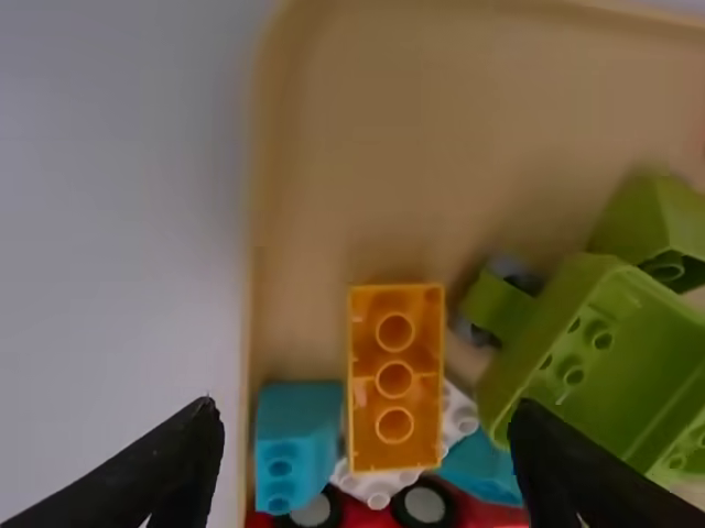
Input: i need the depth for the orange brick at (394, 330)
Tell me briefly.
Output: The orange brick at (394, 330) sits about 15cm away.
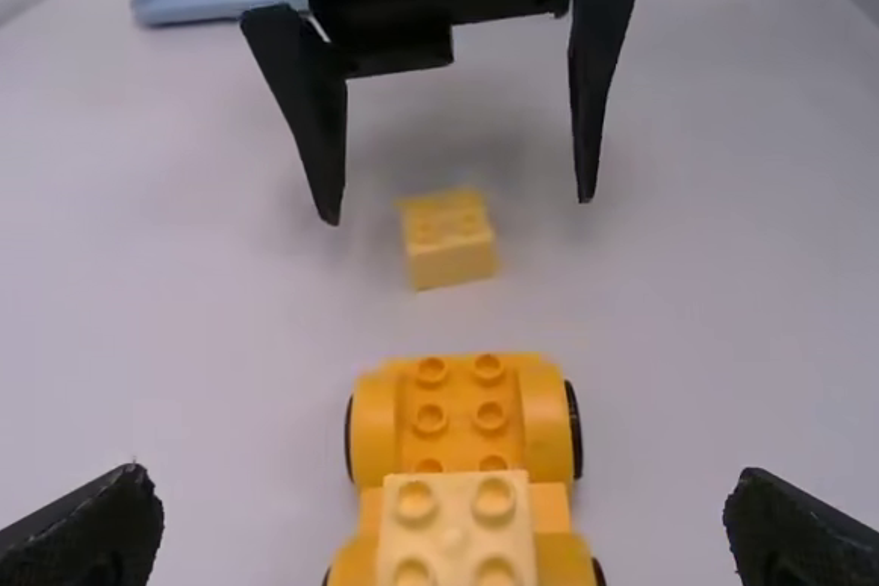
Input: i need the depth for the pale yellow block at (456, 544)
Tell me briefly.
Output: The pale yellow block at (456, 544) sits about 12cm away.
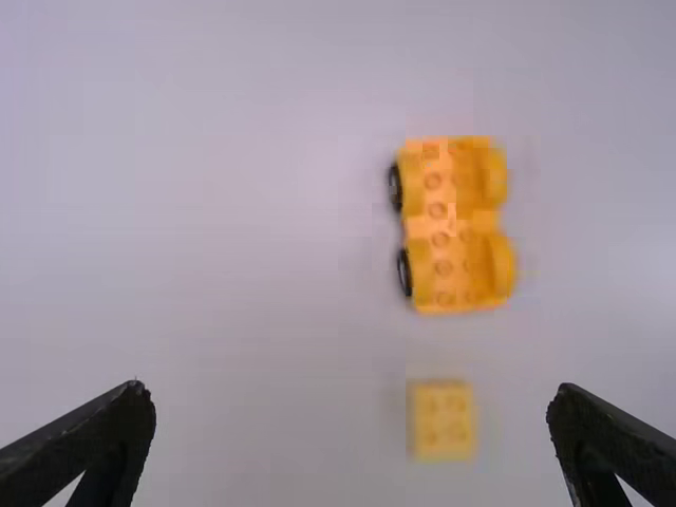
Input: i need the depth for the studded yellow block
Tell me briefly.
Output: The studded yellow block sits about 22cm away.
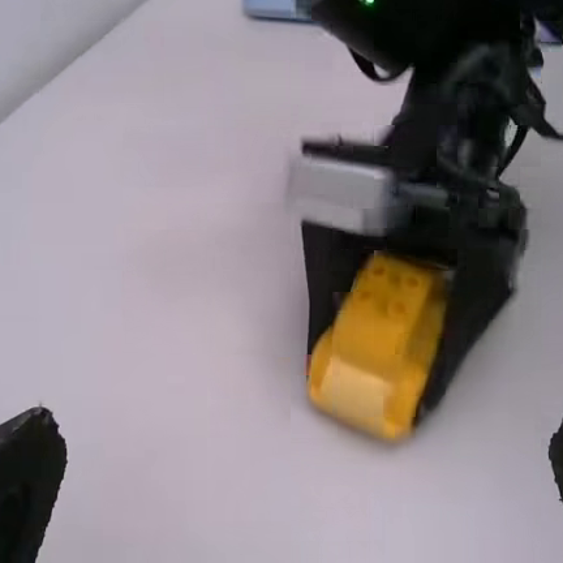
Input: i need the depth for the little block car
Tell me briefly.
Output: The little block car sits about 24cm away.
